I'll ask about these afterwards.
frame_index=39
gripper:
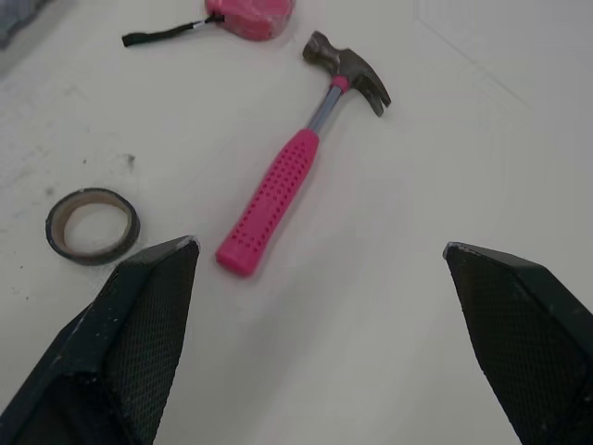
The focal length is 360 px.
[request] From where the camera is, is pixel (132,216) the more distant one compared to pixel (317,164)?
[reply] no
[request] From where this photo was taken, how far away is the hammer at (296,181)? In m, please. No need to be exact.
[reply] 0.22 m
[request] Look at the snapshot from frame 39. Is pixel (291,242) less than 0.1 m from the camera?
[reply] no
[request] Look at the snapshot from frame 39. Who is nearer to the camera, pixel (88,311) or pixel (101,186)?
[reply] pixel (88,311)
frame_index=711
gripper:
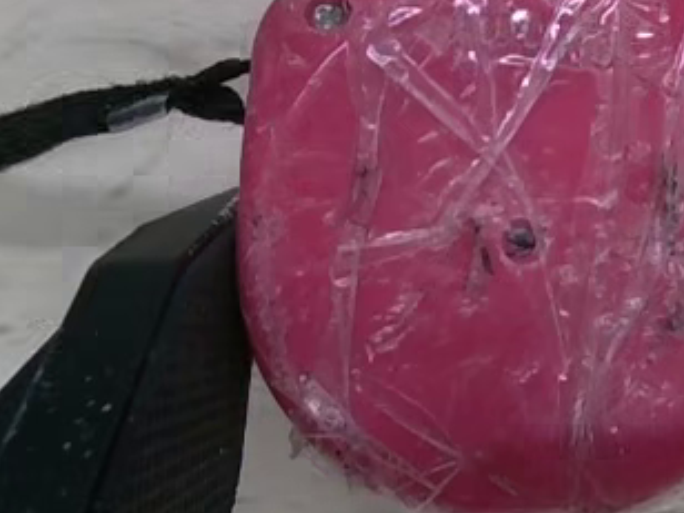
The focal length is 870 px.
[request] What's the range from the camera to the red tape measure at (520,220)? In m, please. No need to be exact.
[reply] 0.08 m
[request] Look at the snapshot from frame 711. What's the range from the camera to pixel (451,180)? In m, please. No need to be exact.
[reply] 0.08 m
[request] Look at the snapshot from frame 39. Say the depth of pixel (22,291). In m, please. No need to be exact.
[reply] 0.18 m
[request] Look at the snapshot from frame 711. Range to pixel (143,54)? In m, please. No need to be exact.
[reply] 0.12 m
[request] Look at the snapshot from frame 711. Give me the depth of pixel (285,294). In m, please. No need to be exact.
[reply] 0.09 m
